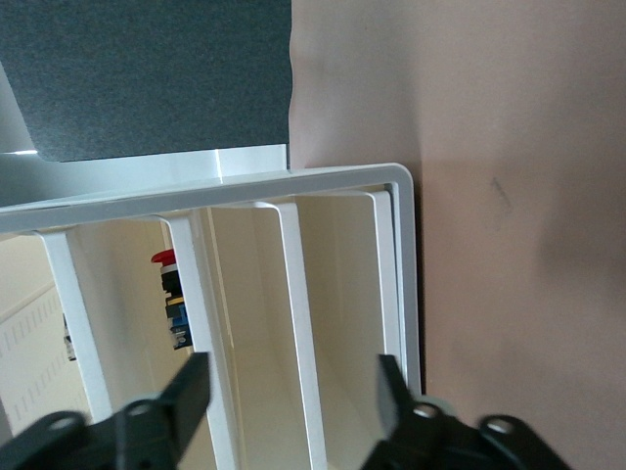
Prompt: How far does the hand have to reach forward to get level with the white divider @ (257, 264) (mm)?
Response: ~407 millimetres.

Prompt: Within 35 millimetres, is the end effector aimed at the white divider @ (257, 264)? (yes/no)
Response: No.

